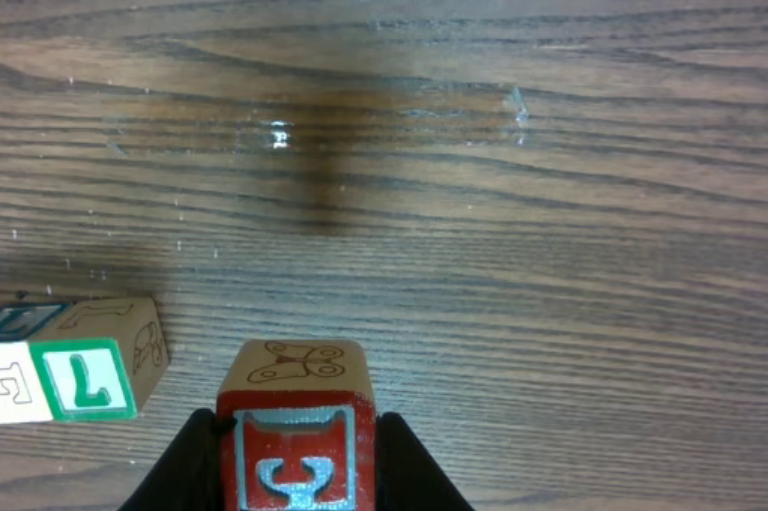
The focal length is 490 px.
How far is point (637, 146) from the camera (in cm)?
14.7
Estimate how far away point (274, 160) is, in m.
0.156
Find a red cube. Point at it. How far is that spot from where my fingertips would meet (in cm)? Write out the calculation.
Where the fingertips would meet: pixel (313, 438), depth ≈ 9.5 cm
Red cube: pixel (292, 444), depth ≈ 8.4 cm
Forward = object depth - fingertip depth = 8.4 - 9.5 = -1.1 cm
Right of the fingertips ≈ -0.4 cm
Down from the fingertips ≈ -0.3 cm
Distance = √(forward² + right² + down²) = √((-1.1)² + (-0.4)² + (-0.3)²) = 1.2 cm
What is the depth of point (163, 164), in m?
0.158
